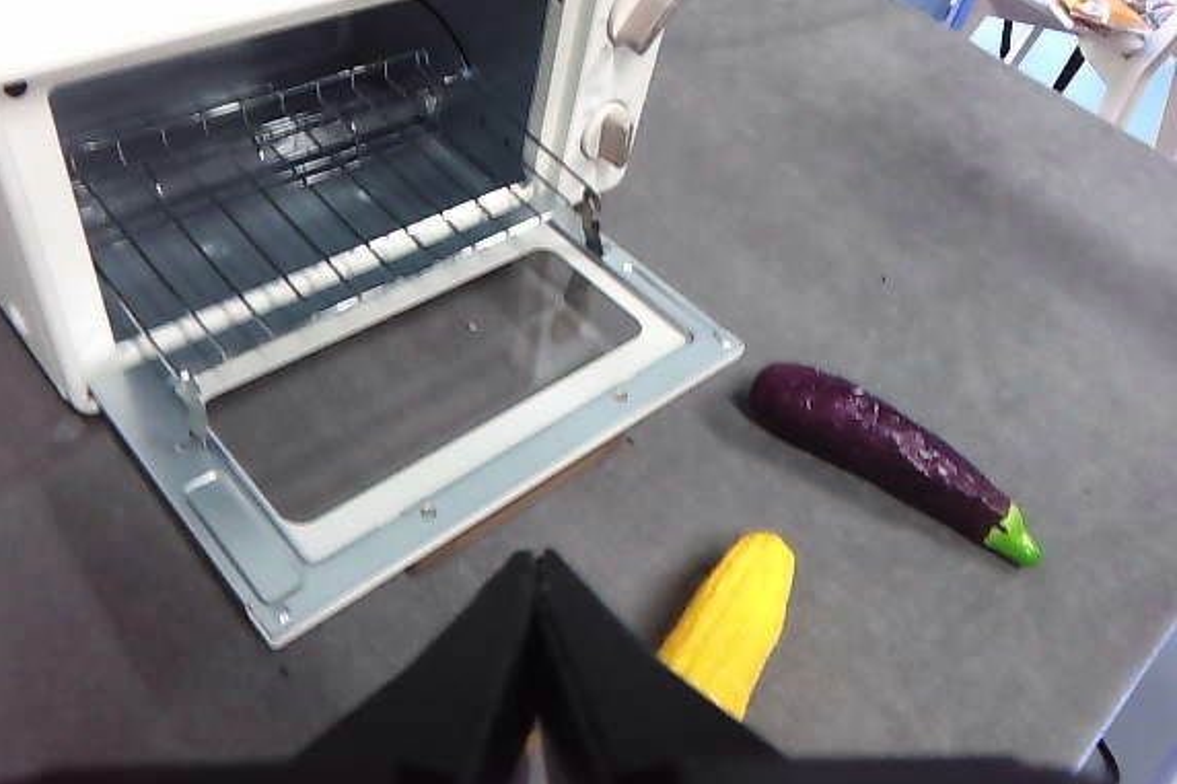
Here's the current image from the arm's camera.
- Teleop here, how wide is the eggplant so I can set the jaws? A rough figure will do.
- 4 cm
